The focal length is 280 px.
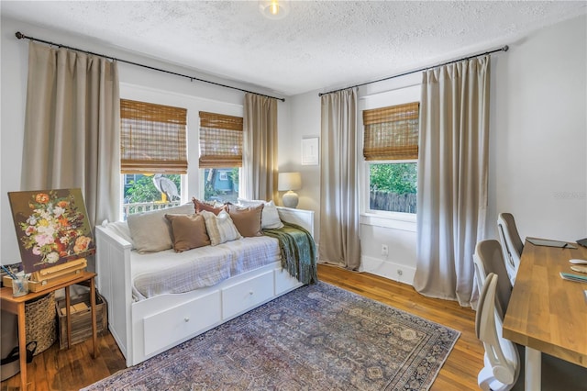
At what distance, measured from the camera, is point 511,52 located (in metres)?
2.51

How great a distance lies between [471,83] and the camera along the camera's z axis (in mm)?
2648

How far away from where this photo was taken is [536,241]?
6.72 ft

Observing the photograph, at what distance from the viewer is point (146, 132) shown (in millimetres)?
2943

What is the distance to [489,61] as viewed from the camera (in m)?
2.58

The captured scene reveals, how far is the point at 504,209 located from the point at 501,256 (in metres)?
1.45

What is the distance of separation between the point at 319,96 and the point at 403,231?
7.00 feet

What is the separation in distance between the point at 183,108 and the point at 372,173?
2.42 meters

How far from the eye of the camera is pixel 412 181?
3314 millimetres

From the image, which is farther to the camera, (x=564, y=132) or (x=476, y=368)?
(x=564, y=132)

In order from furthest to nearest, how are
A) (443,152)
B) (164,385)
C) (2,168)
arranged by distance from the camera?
(443,152), (2,168), (164,385)

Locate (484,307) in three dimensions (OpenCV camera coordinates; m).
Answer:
(0.63, 0.37, 0.94)

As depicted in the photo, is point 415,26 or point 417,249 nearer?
point 415,26

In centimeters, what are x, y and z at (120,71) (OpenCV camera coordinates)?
(-166, -120, 272)

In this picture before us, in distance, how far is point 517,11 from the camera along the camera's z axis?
6.73ft

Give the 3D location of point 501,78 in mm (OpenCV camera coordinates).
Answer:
(1882, -1059, 2562)

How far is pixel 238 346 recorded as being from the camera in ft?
6.91

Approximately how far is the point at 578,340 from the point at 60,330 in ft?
9.42

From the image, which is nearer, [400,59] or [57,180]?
[57,180]

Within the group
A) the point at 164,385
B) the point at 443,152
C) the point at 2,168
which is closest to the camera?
the point at 164,385

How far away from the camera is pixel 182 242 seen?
2.48 m

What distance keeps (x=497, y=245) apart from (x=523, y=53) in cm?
202

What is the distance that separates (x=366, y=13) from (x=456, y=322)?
261 cm
